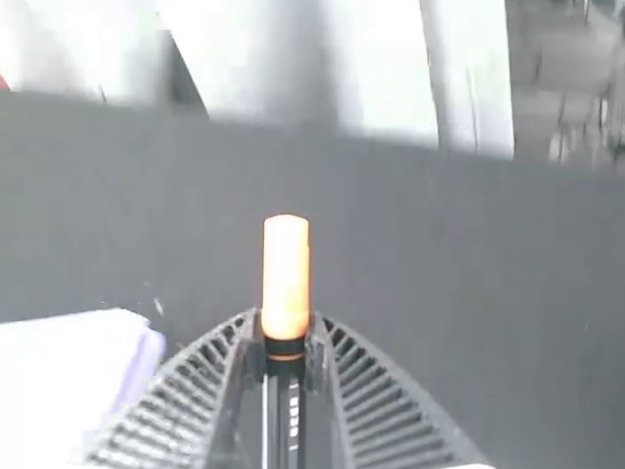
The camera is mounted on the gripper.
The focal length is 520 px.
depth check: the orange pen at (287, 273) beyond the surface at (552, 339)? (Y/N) N.
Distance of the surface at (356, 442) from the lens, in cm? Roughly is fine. 9 cm.
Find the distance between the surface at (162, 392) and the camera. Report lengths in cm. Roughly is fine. 10 cm.
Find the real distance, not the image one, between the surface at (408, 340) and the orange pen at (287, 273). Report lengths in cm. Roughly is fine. 23 cm.
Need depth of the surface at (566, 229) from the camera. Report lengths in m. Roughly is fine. 0.35 m.
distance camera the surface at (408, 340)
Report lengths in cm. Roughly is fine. 34 cm.
